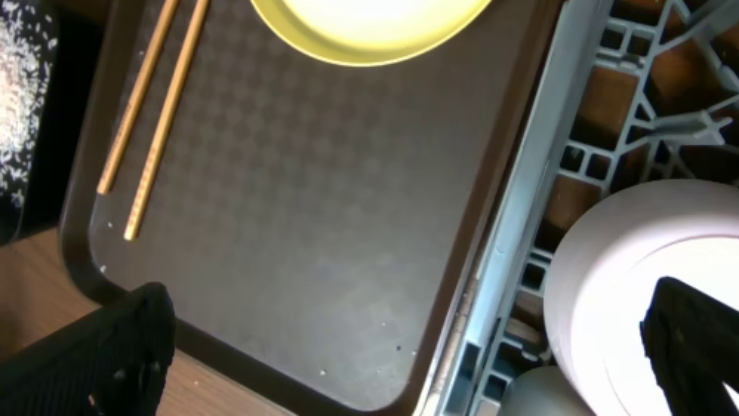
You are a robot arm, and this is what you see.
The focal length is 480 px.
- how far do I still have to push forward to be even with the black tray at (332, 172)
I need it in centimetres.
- ~20.4 centimetres
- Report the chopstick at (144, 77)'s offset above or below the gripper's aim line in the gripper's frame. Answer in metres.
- Down by 0.027 metres
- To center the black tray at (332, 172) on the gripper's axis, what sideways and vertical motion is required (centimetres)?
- Left by 4.6 centimetres, then down by 7.3 centimetres
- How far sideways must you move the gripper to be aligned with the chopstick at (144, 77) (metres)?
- Left by 0.189 metres
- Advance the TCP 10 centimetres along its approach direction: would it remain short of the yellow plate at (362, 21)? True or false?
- True
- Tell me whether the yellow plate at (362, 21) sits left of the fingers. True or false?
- True
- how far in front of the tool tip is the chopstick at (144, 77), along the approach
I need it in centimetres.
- ~26.5 centimetres
